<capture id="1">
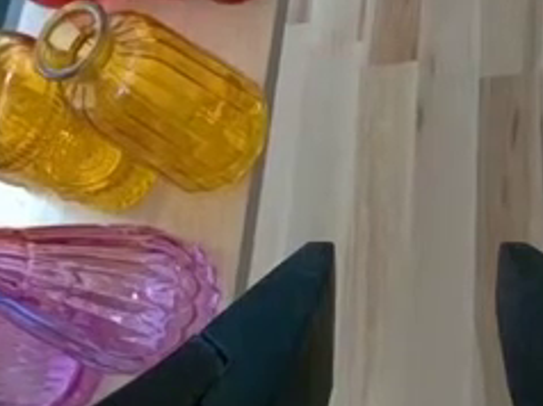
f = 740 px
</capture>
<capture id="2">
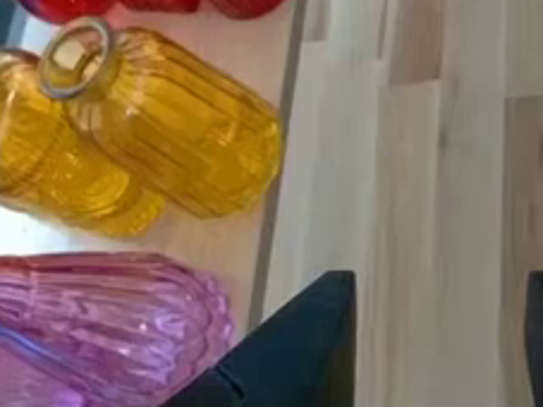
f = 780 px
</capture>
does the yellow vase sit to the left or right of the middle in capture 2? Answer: left
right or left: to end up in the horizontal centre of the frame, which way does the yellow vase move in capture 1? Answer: right
